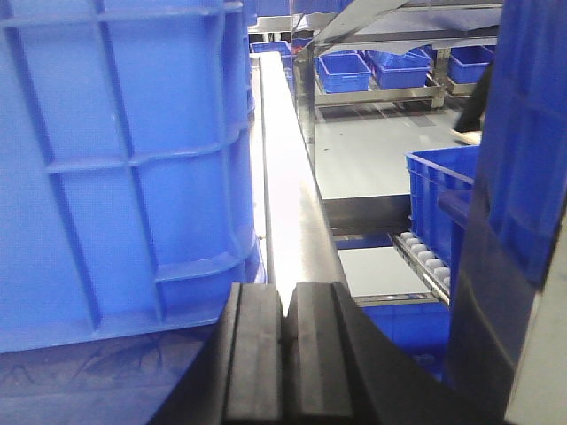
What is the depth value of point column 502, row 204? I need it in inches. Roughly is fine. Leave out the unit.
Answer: 10
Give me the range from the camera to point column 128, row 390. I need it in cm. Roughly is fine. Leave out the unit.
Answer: 22
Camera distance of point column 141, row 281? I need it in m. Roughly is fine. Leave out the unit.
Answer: 0.21
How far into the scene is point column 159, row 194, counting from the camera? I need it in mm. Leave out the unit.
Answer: 189
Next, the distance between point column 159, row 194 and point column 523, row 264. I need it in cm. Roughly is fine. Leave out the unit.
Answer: 18
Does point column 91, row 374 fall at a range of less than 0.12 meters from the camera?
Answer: No.
